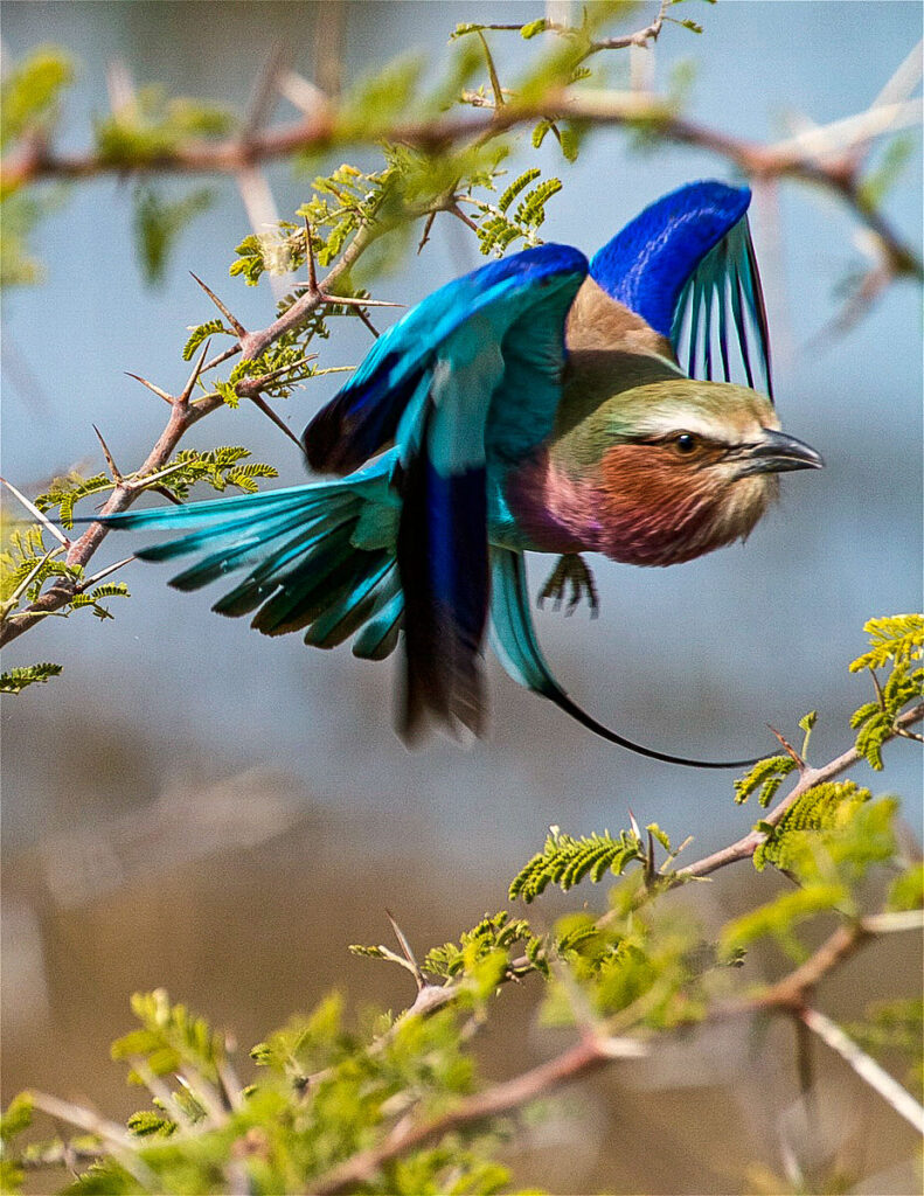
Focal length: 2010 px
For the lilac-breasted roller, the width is 9.8 inches.
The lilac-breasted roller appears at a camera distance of 33.9 inches.
